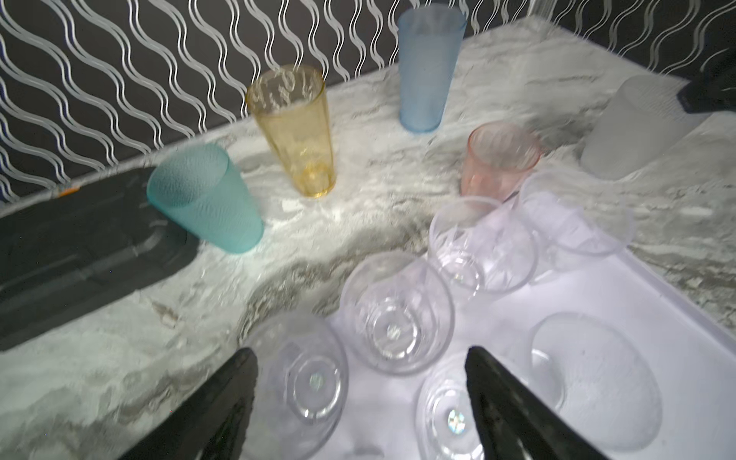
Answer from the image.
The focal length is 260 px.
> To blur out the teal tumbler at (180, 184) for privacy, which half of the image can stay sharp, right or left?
right
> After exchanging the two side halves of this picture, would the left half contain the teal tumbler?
no
